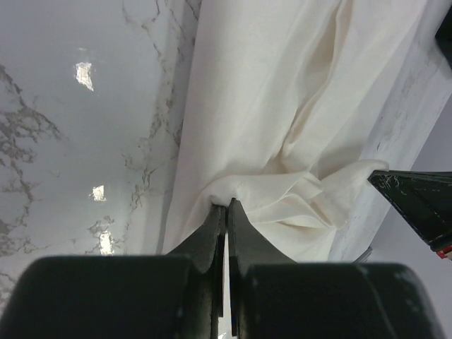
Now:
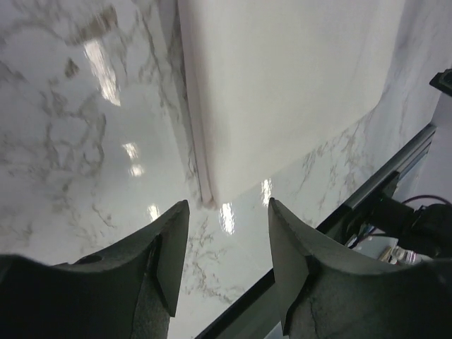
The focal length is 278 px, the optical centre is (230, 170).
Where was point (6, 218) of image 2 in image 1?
out of view
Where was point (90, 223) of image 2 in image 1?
out of view
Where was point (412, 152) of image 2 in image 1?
hidden
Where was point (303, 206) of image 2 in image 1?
out of view
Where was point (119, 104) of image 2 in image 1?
out of view
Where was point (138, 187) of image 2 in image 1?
out of view
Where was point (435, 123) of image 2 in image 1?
[371, 247]
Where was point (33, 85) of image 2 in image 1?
out of view
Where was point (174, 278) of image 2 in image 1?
on the gripper
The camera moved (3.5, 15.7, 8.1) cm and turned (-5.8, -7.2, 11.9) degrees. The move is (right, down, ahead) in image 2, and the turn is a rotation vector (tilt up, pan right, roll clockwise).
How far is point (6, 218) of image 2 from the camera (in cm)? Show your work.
In image 1: out of view, so can't triangulate
Depth by eye ≈ 13.0 cm
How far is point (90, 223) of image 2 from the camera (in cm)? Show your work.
In image 1: out of view, so can't triangulate
Depth by eye ≈ 16.0 cm
